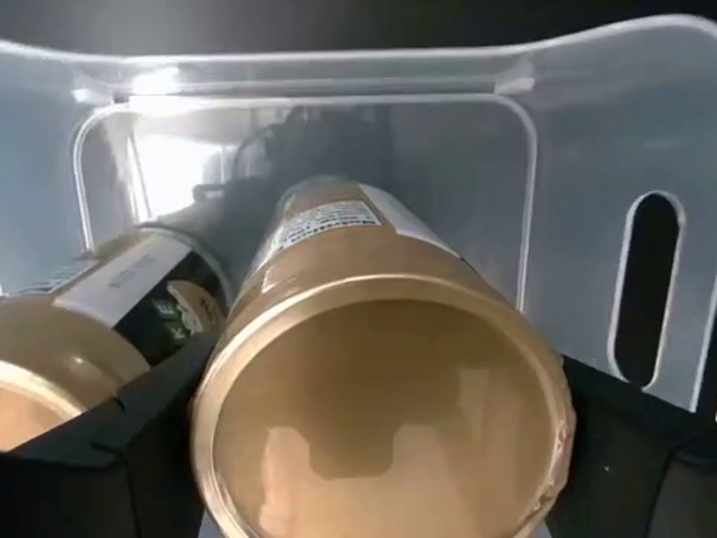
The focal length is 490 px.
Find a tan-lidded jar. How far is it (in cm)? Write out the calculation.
Location: (384, 417)
Opposite edges: (212, 357), (559, 357)
Span in the image = 559 - 212 = 347 px
Real span ≈ 5.2 cm
Distance from the camera = focal length · real span / span in the image = 490 · 5.2 / 347 = 7.3 cm
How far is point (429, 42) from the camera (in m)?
0.172
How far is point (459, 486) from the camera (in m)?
0.079
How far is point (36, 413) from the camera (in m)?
0.083
